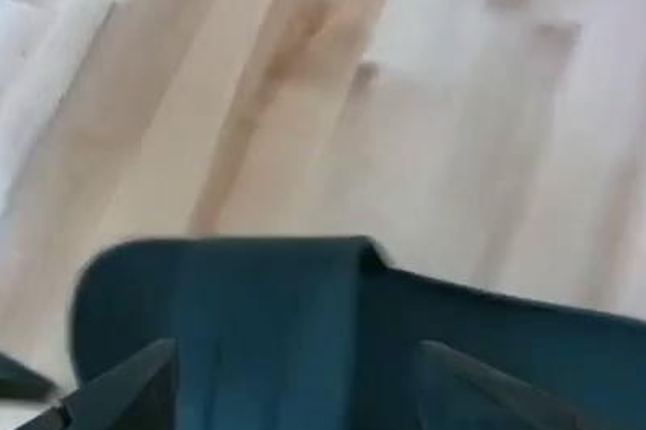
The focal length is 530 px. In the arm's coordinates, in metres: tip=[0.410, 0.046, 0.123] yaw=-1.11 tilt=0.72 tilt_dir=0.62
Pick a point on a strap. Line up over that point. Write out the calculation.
Strap: pixel (270, 372)
Going straight down, the gripper lands at: (313, 407)
Error right in the picture ≈ -0.015 m
Error up in the picture ≈ 0.013 m
Picture right, in the arm's axes = (cos(yaw), sin(yaw)) = (cos(-1.11), sin(-1.11)) = (0.445, -0.896)
Picture up, in the arm's axes = (-sin(yaw), cos(yaw)) = (0.896, 0.445)
Move = error right * picture right + error up * picture up = -0.015 * (0.445, -0.896) + 0.013 * (0.896, 0.445) = (0.005, 0.019) m
New position = tip + move = (0.410, 0.046) + (0.005, 0.019) = (0.415, 0.065) m
Distance to move = sqrt(0.005^2 + 0.019^2) = 0.01965 m
Already lined up (within 0.02 m)? 0.01965 < 0.02, so yes
